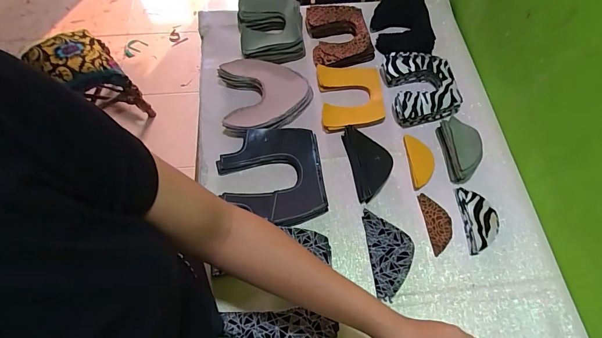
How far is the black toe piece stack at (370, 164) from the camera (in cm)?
65.4
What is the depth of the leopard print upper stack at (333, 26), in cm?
80.5
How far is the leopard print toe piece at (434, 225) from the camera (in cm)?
61.4
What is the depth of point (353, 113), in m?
0.705
